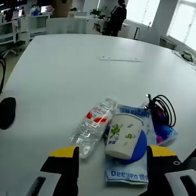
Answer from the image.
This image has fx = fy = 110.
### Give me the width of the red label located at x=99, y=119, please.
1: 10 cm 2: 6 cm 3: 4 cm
3

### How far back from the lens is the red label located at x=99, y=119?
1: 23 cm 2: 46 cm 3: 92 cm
1

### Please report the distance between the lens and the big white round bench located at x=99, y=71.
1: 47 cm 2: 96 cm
1

